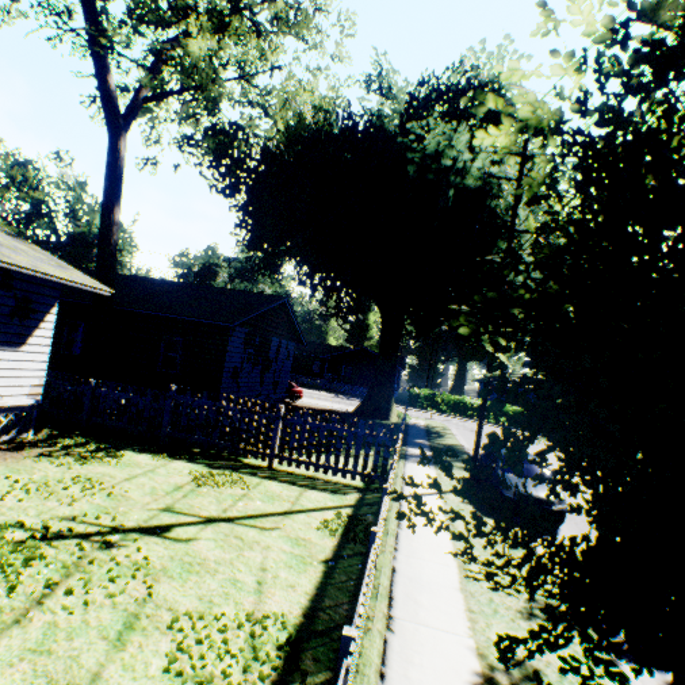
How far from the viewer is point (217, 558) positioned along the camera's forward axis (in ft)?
23.0

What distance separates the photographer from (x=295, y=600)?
6.15 meters

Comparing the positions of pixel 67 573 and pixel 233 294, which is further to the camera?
pixel 233 294

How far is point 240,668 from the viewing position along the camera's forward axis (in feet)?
15.2

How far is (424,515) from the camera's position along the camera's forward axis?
3036 millimetres

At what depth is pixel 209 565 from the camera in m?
6.74

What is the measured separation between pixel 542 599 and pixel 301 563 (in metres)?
4.17

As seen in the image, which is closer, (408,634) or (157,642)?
(157,642)

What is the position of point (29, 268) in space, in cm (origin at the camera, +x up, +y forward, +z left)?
(167, 999, 723)

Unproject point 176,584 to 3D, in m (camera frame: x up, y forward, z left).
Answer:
(-3.49, 6.05, 2.38)

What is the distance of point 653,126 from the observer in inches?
136

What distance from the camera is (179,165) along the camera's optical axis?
1892cm

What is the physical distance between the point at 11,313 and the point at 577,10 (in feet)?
42.6

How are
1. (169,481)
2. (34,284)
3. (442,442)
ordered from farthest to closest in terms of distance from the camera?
1. (442,442)
2. (34,284)
3. (169,481)

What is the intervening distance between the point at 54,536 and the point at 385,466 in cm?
853

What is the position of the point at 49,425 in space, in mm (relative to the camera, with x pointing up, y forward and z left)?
(-2738, 13790, 9482)

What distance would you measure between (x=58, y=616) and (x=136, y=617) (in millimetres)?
856

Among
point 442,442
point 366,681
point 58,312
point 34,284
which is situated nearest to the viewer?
point 366,681

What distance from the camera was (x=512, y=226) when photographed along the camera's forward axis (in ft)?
48.5

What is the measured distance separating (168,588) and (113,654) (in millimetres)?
1411

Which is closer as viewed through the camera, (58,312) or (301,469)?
(301,469)

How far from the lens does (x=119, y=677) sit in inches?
166

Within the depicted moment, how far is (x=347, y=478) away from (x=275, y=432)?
270cm
